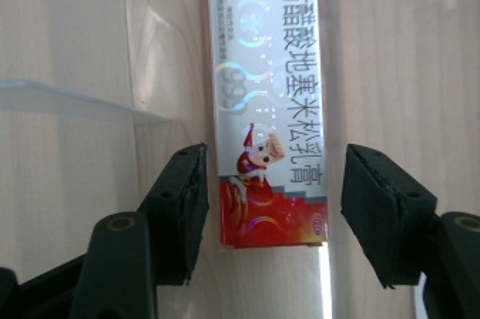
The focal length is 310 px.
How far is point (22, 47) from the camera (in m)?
0.138
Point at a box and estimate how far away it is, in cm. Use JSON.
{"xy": [262, 9], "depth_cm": 11.1}
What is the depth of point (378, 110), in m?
0.140
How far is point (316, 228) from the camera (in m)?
0.108
